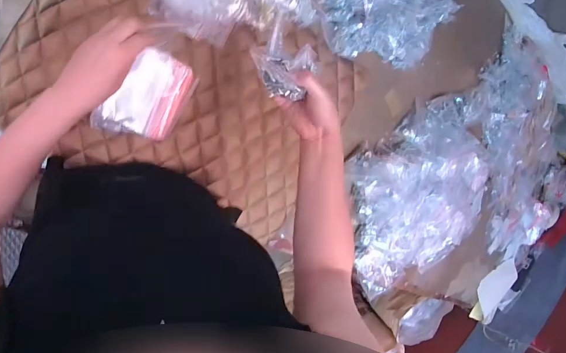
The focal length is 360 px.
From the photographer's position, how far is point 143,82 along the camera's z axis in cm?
51.6

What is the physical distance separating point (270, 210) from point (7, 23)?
611 millimetres

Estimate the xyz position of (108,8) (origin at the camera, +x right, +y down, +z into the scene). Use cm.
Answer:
(-26.4, -26.8, 47.1)

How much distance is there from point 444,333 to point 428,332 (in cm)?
8.6

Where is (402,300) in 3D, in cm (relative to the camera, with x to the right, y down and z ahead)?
(52.9, 51.9, 141.3)

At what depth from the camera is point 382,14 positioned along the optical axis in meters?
0.619

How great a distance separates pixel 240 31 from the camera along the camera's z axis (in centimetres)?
56.7

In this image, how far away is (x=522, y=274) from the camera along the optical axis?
1.323 metres

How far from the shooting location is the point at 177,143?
592mm

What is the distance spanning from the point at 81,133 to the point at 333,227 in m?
0.417

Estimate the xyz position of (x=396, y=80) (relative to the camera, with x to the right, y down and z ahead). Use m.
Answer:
(0.266, -0.211, 0.768)

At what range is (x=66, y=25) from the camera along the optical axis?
449mm

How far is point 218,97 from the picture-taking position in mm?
616

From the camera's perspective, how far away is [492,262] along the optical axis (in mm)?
1289

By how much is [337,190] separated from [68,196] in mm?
353

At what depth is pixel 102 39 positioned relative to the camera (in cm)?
35.0

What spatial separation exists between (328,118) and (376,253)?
0.495 m
